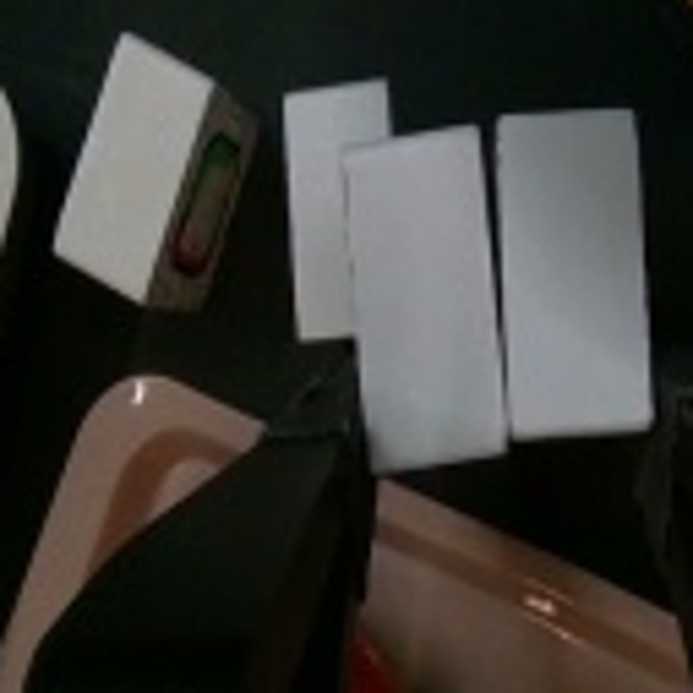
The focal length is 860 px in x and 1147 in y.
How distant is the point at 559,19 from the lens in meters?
0.178

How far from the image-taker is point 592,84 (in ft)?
0.579

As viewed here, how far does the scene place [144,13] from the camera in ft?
0.657

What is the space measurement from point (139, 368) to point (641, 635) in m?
0.116

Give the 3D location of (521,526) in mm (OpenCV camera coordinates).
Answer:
(37, 28, 179)

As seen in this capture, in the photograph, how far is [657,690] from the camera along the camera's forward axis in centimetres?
17.0

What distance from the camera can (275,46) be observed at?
19.3cm

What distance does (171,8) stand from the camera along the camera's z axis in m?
0.199

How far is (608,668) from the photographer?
173 millimetres

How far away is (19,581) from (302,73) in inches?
4.17

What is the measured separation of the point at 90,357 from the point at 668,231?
12.9cm

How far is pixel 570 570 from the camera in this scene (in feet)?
0.553

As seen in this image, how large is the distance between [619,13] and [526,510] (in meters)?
0.082

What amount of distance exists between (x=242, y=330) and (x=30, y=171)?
0.052 m

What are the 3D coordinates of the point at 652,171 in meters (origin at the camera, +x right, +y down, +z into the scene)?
(0.064, -0.028, 0.173)

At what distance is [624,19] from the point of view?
6.89 inches

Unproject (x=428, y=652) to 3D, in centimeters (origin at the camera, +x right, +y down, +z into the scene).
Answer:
(1.8, 4.8, 18.2)

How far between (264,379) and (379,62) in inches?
2.27
